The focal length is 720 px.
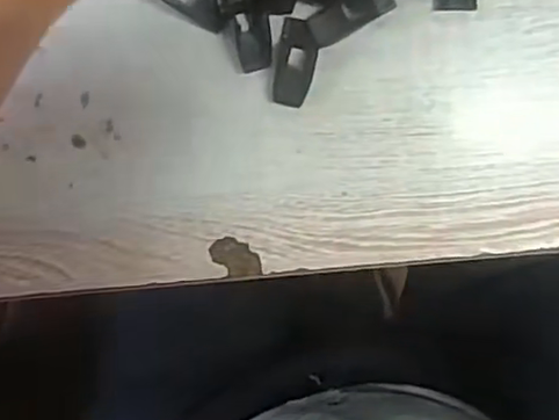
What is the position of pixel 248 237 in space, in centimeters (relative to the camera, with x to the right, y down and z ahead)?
(-1.6, 1.4, 36.3)

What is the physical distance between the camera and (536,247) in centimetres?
36.4

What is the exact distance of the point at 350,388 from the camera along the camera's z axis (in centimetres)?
48.4

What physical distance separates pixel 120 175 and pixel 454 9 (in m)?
0.182

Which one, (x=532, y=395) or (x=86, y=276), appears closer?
(x=86, y=276)

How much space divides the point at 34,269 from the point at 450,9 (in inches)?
9.57

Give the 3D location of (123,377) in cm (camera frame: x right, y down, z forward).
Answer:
(-12.3, 13.2, 56.4)

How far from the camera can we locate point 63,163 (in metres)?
0.356

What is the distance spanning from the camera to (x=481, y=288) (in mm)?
716

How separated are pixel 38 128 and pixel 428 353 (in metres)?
0.510

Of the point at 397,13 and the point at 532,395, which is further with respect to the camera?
the point at 532,395

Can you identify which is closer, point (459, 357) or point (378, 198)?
point (378, 198)

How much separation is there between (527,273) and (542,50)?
15.16 inches

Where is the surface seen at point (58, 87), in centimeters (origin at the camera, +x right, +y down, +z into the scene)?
(-11.0, -6.1, 35.1)

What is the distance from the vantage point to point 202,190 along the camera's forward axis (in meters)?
0.361

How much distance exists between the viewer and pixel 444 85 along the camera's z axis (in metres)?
0.352

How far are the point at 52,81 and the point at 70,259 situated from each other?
9.0 cm

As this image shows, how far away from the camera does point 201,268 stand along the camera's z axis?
364mm

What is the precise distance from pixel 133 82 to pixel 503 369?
510 mm

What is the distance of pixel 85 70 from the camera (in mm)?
351

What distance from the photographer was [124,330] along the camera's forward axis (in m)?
0.578
